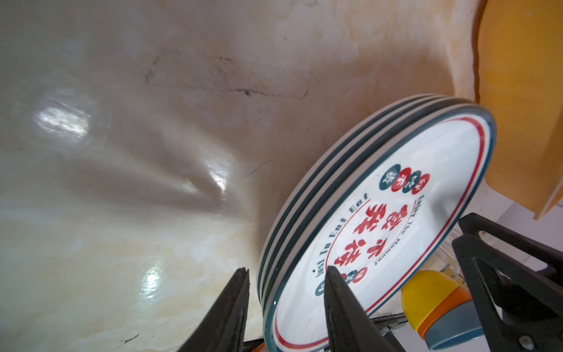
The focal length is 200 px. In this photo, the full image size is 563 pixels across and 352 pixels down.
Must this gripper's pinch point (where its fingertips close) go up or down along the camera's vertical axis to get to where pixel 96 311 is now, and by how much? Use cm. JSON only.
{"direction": "down", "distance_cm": 2.0}

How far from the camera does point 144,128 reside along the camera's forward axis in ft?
0.25

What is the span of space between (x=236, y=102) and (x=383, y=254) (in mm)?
194

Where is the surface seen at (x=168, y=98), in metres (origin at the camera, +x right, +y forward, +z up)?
(-0.044, 0.075, 0.025)

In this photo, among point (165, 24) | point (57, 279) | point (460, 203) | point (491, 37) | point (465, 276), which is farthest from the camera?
point (460, 203)

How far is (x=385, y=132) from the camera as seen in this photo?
0.282 ft

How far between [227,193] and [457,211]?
0.711 feet

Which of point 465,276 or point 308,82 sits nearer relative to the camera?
point 308,82

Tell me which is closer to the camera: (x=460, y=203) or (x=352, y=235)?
(x=352, y=235)

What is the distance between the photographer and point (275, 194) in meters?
0.12

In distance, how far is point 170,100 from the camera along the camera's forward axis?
76 mm

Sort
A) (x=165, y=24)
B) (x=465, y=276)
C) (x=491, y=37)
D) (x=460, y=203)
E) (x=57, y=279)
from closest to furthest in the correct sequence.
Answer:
(x=165, y=24) < (x=57, y=279) < (x=491, y=37) < (x=465, y=276) < (x=460, y=203)

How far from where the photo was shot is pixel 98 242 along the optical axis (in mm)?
88

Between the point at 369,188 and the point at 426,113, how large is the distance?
0.159 ft

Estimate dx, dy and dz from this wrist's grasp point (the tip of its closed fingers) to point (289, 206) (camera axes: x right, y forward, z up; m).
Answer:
(0.004, 0.005, 0.033)

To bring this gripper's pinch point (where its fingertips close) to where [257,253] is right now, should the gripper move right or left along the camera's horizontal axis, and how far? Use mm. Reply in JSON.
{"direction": "left", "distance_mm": 18}

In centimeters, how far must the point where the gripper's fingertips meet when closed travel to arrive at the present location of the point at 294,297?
3.8

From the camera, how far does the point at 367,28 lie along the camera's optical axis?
0.325 ft

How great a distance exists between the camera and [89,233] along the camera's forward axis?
0.09 m

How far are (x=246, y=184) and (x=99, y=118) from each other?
0.213 feet

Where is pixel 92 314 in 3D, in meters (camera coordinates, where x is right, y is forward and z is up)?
(-0.101, 0.104, -0.072)

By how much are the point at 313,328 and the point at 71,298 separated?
0.15m

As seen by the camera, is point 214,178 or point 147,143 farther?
point 214,178

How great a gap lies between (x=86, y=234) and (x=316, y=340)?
0.570ft

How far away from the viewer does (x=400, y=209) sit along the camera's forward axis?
0.16 metres

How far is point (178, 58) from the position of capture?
0.07m

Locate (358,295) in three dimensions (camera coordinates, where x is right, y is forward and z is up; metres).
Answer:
(0.075, 0.199, -0.120)
